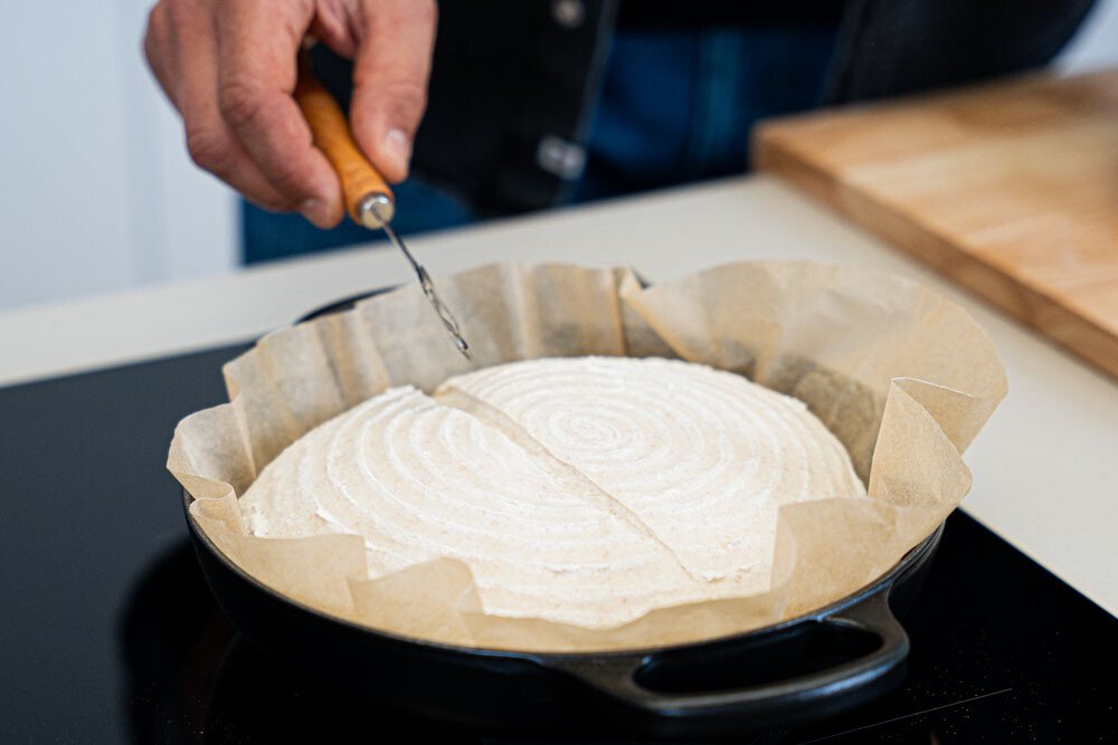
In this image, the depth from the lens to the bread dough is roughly 650 millimeters.
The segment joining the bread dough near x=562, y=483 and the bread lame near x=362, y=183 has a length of 197 millimeters.
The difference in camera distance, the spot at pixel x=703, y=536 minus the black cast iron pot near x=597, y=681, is 90 millimeters.
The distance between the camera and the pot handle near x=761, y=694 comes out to 532 millimeters.
